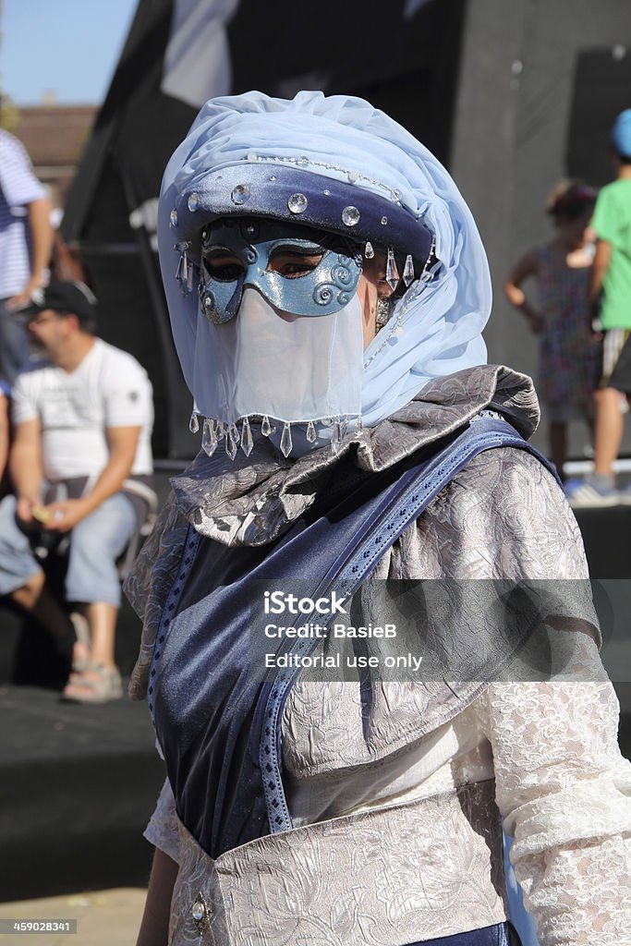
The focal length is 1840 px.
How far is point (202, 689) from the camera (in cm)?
199.2
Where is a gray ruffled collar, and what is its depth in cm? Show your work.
Pixel: (297, 484)
Edges: (186, 515), (531, 382)
Size in the image = √((531 − 186)² + (515 − 382)²) = 370 px
True size ≈ 41.1 cm
Depth = focal length × true size ÷ size in the image = 1840 × 41.1 ÷ 370 = 204.4 cm
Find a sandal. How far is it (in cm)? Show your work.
Pixel: (94, 685)
Edges: (62, 695), (121, 680)
Size in the image = √((121 − 62)² + (695 − 680)²) = 61 px
True size ≈ 15.9 cm
Depth = focal length × true size ÷ size in the image = 1840 × 15.9 ÷ 61 = 479.6 cm
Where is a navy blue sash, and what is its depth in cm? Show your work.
Pixel: (220, 642)
Edges: (174, 794), (484, 411)
Size in the image = √((484 − 174)² + (794 − 411)²) = 493 px
True size ≈ 53.1 cm
Depth = focal length × true size ÷ size in the image = 1840 × 53.1 ÷ 493 = 198.2 cm
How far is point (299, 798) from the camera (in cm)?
192.9
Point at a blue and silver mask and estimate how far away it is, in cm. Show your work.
Pixel: (275, 269)
Edges: (201, 263), (360, 272)
Size in the image = √((360 − 201)² + (272 − 263)²) = 159 px
True size ≈ 17.8 cm
Depth = focal length × true size ÷ size in the image = 1840 × 17.8 ÷ 159 = 206.0 cm
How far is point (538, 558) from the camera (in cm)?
187.4
